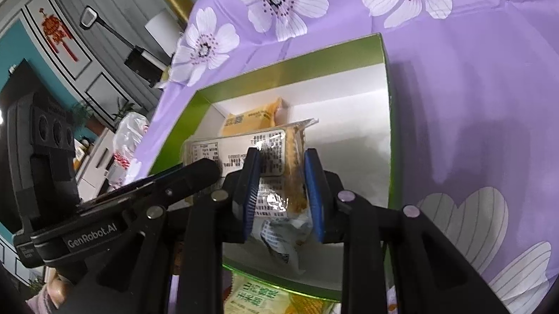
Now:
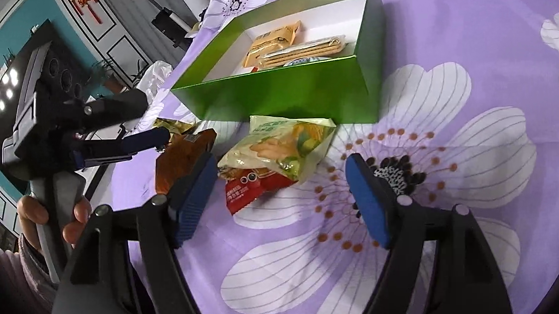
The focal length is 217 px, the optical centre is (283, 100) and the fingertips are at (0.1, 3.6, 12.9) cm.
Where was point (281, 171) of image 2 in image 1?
out of view
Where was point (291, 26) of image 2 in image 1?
[269, 109]
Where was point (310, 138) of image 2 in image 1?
out of view
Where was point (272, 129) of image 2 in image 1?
[259, 304]
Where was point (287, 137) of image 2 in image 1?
out of view
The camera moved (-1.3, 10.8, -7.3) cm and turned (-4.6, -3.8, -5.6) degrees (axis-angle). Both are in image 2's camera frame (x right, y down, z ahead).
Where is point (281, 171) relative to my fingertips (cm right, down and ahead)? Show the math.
In image 1: out of view, so can't triangulate
Depth by eye ≈ 14.2 cm
Right of the camera ≈ -0.1 cm
Down from the camera ≈ 4.8 cm
From the fingertips = (right, down, depth) - fingertips = (-0.1, 4.8, 14.2) - (0.1, 3.6, 12.9) = (-0.2, 1.2, 1.3) cm
Between the fingers? maybe
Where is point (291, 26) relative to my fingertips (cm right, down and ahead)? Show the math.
In image 1: (269, 109)
Lens distortion: small
Corrected for the turn = (269, 109) rotated by (4.6, 3.8, 5.6) degrees = (283, 91)
Parallax in y = 91 - 26 = 65 px
Pixels from centre = 91 - 100 = -9 px
Depth = (focal length · move down - pixels from centre · move ahead) / parallax = (217 · 10.8 - (-9) · (-7.3)) / 65 = (2343.6 - 65.7) / 65 = 2277.9 / 65 = 35.0 cm
Right of the camera ≈ 1.4 cm
Down from the camera ≈ -12.4 cm
From the fingertips = (right, down, depth) - fingertips = (1.4, -12.4, 35.0) - (0.1, 3.6, 12.9) = (1.3, -16.0, 22.1) cm
Between the fingers? no
